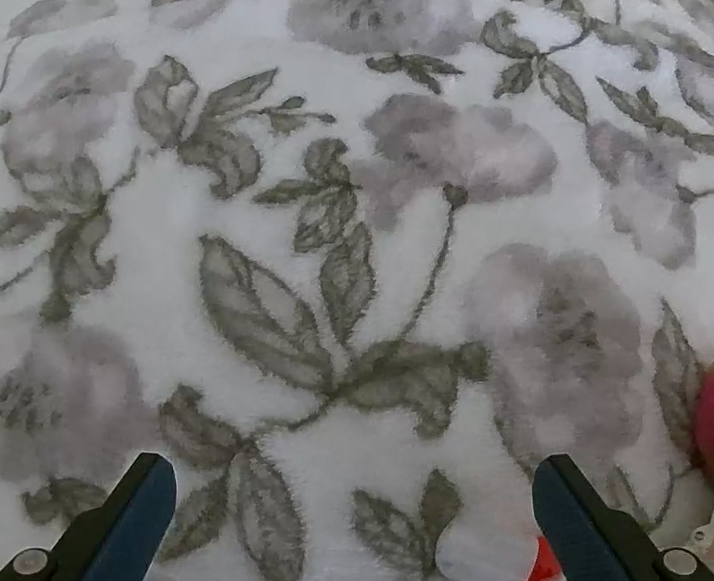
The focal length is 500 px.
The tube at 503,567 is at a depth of 107 millimetres.
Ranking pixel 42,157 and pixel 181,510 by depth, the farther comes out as pixel 42,157.
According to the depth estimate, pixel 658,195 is 168 millimetres from the camera.
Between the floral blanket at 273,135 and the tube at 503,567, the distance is 150 millimetres.
